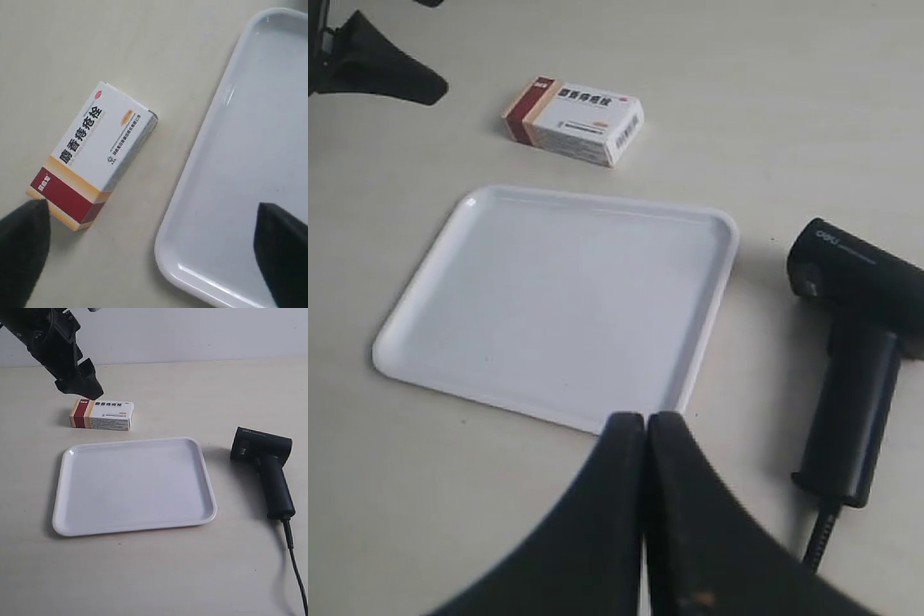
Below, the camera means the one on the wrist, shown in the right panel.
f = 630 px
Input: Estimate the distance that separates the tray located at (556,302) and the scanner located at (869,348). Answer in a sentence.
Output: In the real scene, the tray located at (556,302) and the scanner located at (869,348) are separated by 23.6 cm, point to point.
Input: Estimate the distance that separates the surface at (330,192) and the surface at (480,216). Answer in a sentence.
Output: In the real scene, the surface at (330,192) and the surface at (480,216) are separated by 18.6 cm, point to point.
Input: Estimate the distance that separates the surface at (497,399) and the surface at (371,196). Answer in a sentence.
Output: In the real scene, the surface at (497,399) and the surface at (371,196) are separated by 28.4 cm, point to point.
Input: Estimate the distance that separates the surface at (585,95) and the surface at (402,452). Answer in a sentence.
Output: In the real scene, the surface at (585,95) and the surface at (402,452) are separated by 33.9 cm, point to point.
